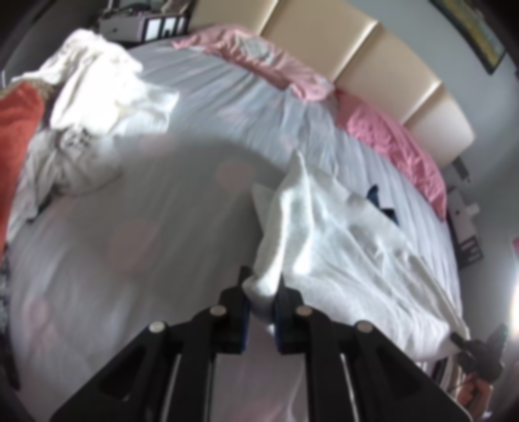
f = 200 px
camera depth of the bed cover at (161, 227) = 22 cm.
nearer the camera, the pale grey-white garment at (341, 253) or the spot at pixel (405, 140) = The pale grey-white garment at (341, 253).
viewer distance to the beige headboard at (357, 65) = 69 cm.
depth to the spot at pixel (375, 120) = 62 cm.
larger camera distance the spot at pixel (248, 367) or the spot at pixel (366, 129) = The spot at pixel (366, 129).
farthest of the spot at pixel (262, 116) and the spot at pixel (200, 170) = The spot at pixel (262, 116).
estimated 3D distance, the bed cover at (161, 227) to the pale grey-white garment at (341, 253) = 24 cm.
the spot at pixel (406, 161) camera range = 63 cm.
